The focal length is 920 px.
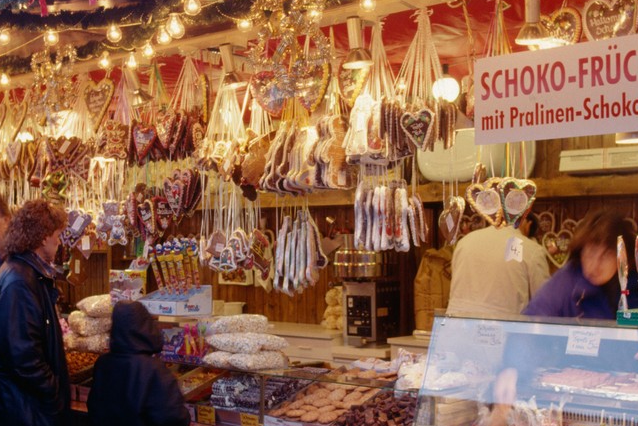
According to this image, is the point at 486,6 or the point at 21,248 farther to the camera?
the point at 486,6

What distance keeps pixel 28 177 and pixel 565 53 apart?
4.39m

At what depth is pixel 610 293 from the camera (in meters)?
4.96

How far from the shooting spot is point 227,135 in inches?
212

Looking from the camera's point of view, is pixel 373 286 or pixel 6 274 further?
pixel 373 286

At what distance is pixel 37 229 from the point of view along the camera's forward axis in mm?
4294

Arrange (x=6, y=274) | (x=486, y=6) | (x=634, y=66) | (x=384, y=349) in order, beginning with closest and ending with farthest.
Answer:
(x=634, y=66) < (x=6, y=274) < (x=486, y=6) < (x=384, y=349)

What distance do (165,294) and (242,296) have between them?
464 centimetres

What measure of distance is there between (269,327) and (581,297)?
1.75 metres

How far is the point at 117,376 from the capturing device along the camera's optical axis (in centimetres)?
432

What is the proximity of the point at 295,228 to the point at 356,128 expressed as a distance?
77 cm

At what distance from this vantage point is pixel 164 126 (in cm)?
558

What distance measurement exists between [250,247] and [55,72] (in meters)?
1.98

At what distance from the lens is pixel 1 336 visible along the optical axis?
4.09m

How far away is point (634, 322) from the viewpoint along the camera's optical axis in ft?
11.6

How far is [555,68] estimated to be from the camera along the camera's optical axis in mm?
3595

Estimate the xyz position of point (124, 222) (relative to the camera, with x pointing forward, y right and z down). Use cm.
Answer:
(599, -128, 6)

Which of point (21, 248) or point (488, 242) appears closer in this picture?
point (21, 248)

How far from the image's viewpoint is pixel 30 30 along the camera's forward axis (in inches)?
224

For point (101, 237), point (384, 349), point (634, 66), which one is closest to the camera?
point (634, 66)

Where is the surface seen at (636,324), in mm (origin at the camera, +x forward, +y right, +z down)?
(3541, 1219, 429)

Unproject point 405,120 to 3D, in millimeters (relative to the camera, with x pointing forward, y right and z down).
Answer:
(4435, 416, -445)

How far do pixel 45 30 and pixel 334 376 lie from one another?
2.87m
